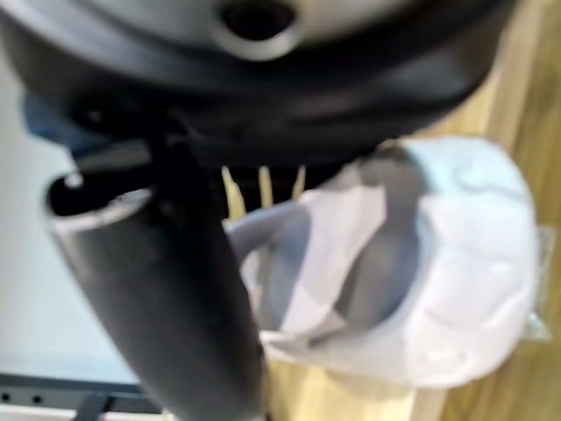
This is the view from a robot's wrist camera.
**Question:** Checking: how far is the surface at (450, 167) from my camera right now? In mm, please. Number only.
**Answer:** 82

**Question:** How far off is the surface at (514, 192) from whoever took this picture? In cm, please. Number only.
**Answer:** 7.7

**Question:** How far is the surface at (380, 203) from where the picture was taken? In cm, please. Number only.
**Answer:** 8.9

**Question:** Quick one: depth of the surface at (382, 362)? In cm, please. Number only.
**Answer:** 8.3

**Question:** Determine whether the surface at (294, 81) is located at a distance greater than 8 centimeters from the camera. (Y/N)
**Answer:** N

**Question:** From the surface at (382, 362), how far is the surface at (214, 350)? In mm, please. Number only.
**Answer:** 54

